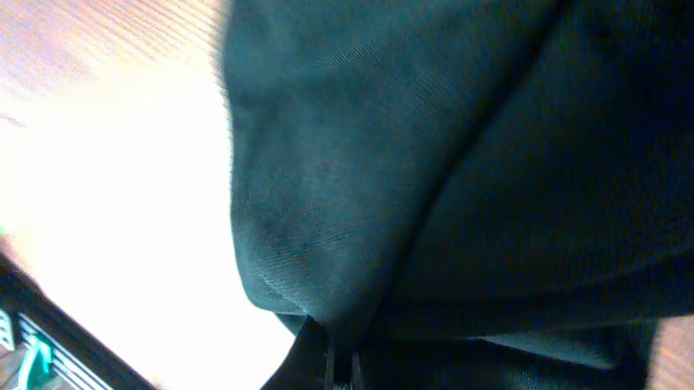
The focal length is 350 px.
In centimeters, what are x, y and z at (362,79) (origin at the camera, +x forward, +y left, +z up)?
(13.5, -0.7, 4.4)

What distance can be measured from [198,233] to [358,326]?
0.177 meters

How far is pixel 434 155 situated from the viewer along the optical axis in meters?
0.127

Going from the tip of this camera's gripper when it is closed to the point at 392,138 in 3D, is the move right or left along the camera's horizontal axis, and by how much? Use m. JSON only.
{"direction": "right", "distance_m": 0.018}

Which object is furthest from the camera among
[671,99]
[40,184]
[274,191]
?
[40,184]

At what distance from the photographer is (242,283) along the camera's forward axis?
20.3 centimetres

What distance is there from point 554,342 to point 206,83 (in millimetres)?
192

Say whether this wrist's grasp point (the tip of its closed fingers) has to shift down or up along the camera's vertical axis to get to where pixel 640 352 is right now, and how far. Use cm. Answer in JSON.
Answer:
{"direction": "down", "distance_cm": 2.7}

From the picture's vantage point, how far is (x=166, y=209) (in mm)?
227

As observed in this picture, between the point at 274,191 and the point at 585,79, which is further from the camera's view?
the point at 274,191

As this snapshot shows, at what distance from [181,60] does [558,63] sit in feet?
0.552

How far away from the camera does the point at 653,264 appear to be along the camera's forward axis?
4.48 inches

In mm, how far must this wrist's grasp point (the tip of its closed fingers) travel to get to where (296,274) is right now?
42

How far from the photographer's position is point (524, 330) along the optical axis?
0.127m

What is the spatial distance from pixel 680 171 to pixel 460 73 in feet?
0.243

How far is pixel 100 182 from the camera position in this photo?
24.5 centimetres

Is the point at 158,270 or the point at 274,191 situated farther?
the point at 158,270

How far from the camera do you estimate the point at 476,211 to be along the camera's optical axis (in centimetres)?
12.8

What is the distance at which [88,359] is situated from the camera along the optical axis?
0.334m

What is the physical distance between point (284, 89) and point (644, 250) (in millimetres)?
147

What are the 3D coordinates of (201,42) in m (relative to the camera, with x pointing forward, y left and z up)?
(0.170, 0.069, 0.073)

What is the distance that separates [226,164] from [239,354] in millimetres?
148

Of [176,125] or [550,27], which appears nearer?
[550,27]

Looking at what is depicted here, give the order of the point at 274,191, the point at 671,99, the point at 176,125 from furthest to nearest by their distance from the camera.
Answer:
the point at 176,125 > the point at 274,191 > the point at 671,99

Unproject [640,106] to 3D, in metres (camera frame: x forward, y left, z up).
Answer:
(0.109, -0.093, 0.027)

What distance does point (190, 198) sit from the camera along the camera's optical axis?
214 mm

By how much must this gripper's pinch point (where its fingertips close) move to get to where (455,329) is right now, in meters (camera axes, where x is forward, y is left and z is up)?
(0.033, -0.041, -0.015)
